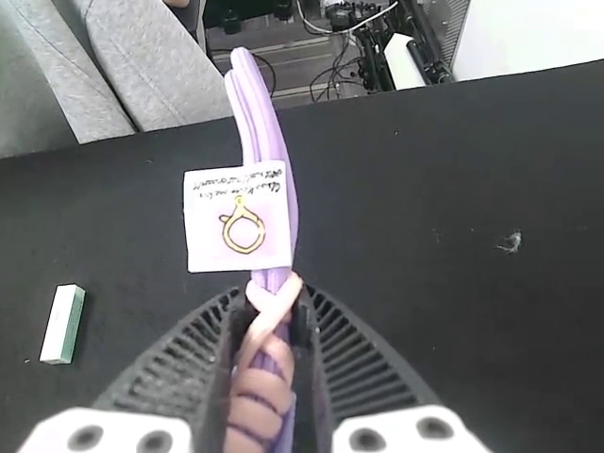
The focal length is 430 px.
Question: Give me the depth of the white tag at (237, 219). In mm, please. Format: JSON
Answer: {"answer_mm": 127}

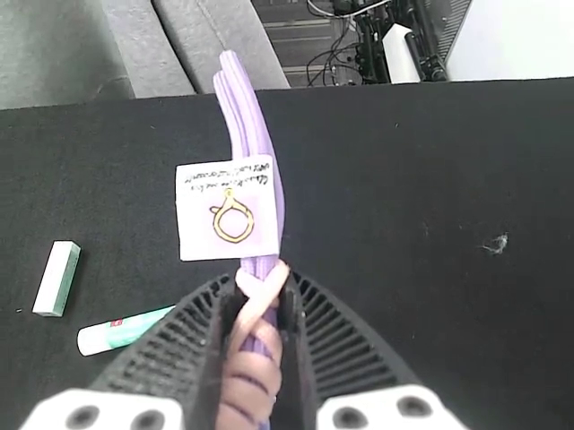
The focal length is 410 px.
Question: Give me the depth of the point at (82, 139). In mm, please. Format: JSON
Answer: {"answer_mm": 407}

